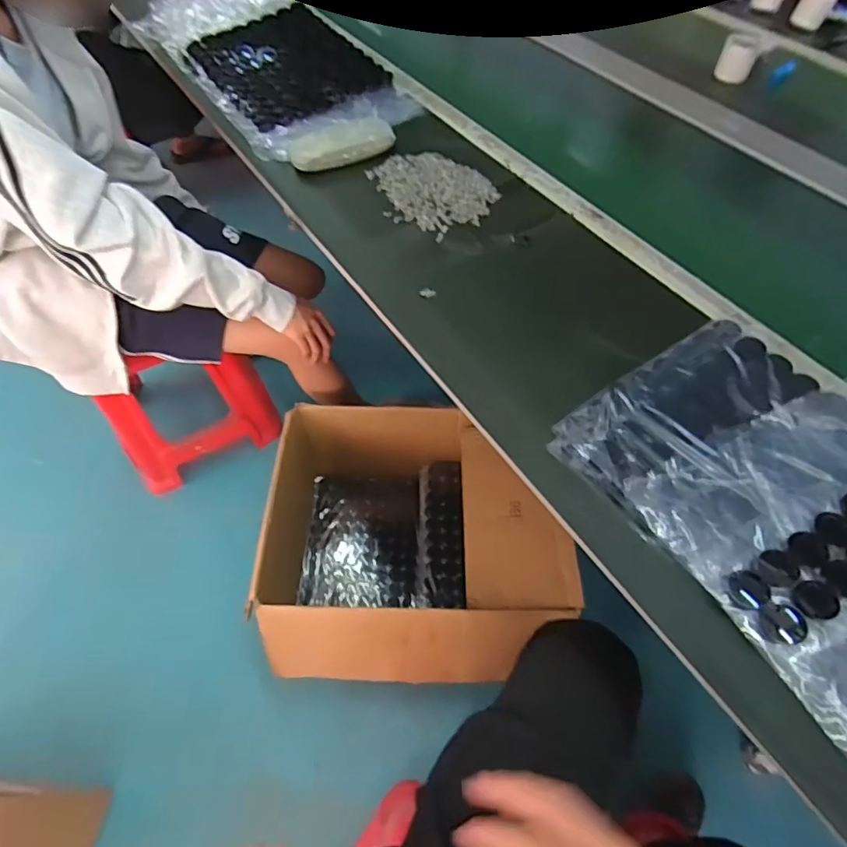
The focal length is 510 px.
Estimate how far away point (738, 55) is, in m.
0.913
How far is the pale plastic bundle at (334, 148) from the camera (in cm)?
78.1
